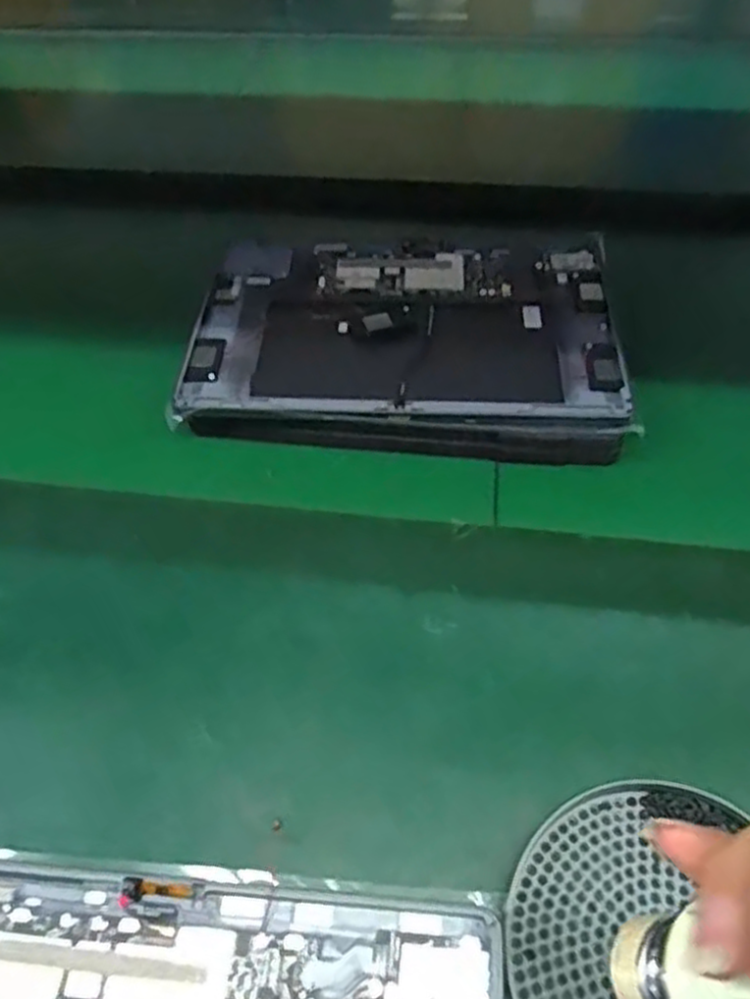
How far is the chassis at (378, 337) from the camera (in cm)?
45.9
